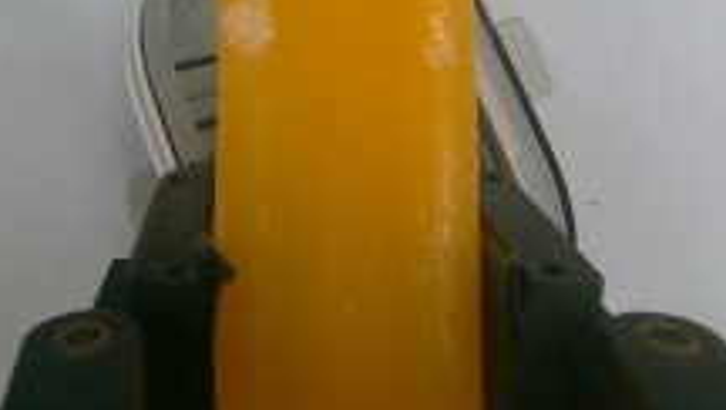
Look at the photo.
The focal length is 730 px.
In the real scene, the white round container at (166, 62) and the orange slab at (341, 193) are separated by 10.1 cm, point to point.
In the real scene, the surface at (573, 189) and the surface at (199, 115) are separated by 12.5 cm, point to point.
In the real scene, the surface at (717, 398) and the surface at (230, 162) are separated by 5.3 cm, point to point.
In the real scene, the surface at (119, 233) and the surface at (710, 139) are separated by 19.0 cm, point to point.
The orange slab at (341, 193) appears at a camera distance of 8.3 cm.
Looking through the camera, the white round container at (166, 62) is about 16.8 cm away.
